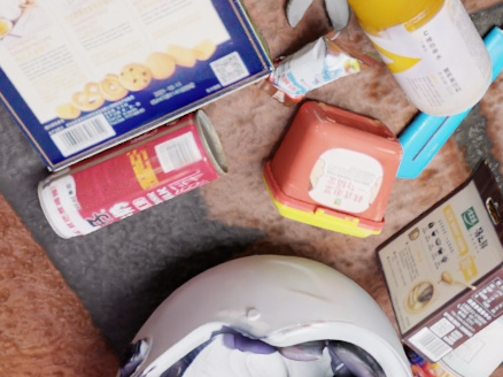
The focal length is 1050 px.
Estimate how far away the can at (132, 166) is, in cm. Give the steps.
Edges: (44, 215), (219, 140)
Real size ≈ 14.2 cm
Size in the image = √((219 - 44)² + (215 - 140)²) = 190 px
Depth = focal length × real size / size in the image = 1050 × 14.2 / 190 = 78.5 cm
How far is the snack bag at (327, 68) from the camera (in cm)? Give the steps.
Edges: (263, 89), (368, 43)
Real size ≈ 8.2 cm
Size in the image = √((368 - 263)² + (89 - 43)²) = 115 px
Depth = focal length × real size / size in the image = 1050 × 8.2 / 115 = 74.9 cm
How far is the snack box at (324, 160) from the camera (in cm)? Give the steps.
Edges: (265, 164), (388, 200)
Real size ≈ 9.7 cm
Size in the image = √((388 - 265)² + (200 - 164)²) = 128 px
Depth = focal length × real size / size in the image = 1050 × 9.7 / 128 = 79.6 cm
